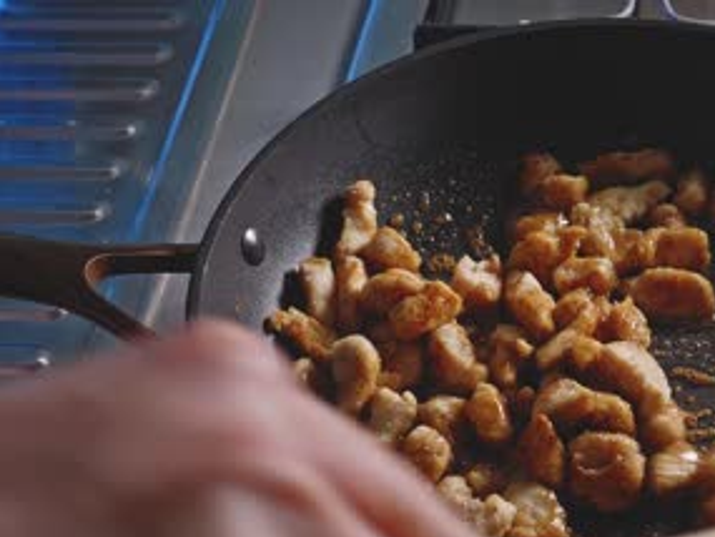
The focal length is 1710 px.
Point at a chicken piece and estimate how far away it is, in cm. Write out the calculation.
Pixel: (583, 407)
Edges: (538, 395), (633, 420)
Span in the image = sqrt((633 - 538)**2 + (420 - 395)**2) = 98 px
True span ~ 3.4 cm
Depth = focal length * true span / span in the image = 1710 * 3.4 / 98 = 59.3 cm
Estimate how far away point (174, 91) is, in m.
0.72
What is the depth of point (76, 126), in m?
0.72
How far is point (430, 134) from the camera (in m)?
0.67
